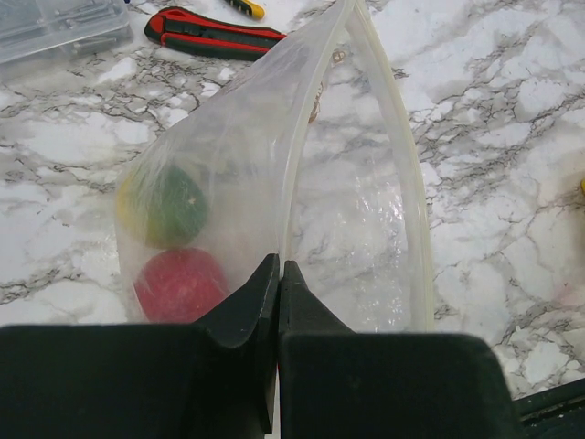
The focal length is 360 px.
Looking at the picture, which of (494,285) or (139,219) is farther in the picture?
(494,285)

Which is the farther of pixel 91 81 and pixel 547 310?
pixel 547 310

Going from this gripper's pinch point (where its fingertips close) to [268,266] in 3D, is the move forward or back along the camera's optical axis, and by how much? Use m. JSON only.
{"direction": "back", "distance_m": 0.020}

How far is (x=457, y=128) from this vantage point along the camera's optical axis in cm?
40.5

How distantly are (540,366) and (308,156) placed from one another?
346 mm

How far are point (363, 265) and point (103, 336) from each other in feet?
1.141

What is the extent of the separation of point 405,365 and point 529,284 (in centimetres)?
45.4

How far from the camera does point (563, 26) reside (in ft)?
1.458

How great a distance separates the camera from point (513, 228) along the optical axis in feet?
1.326

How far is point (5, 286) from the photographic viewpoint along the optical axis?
313 millimetres

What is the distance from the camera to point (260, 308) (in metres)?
0.090

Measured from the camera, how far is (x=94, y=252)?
0.328 metres

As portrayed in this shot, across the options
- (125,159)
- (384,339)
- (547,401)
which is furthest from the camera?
(547,401)

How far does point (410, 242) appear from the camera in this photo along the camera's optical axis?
0.379 meters

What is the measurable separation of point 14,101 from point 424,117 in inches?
16.23

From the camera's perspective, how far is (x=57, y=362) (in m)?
0.031

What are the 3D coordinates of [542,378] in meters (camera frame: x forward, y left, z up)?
(0.392, -0.275, -0.171)

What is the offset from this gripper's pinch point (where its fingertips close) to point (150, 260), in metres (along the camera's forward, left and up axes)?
(0.161, 0.119, -0.013)

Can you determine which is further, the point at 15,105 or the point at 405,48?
the point at 405,48

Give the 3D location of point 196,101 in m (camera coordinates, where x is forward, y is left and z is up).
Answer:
(0.357, 0.099, 0.123)

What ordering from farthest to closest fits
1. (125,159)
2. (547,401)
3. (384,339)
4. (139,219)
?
1. (547,401)
2. (125,159)
3. (139,219)
4. (384,339)

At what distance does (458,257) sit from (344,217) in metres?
0.137

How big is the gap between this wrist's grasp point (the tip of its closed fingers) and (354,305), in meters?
0.231

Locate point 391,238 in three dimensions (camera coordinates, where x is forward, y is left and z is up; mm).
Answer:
(375, -102, -15)

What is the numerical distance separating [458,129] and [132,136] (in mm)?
349

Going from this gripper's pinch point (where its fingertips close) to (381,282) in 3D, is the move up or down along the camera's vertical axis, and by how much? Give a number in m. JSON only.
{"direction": "down", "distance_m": 0.041}

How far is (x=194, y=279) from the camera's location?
27.1 centimetres
